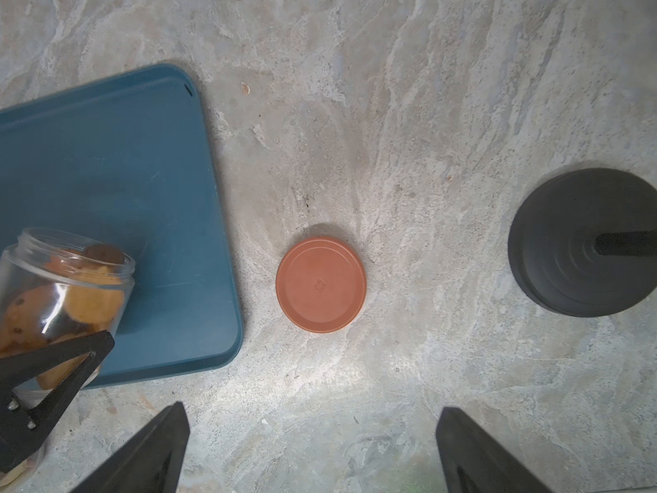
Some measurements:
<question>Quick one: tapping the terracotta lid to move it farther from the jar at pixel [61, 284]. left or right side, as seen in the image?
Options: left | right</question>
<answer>left</answer>
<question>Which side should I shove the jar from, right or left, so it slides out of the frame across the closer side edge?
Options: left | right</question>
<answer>right</answer>
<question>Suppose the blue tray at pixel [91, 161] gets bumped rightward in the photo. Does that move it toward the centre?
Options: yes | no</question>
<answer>yes</answer>
